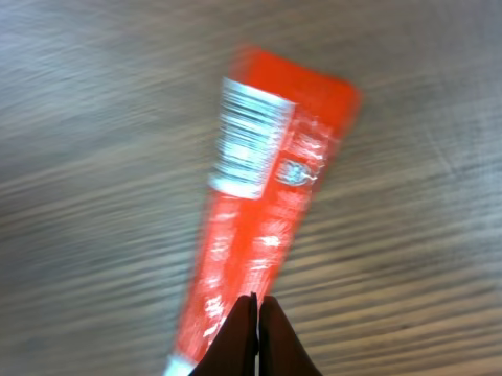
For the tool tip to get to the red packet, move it 0 inches to the right, 2 inches up and 1 inch forward.
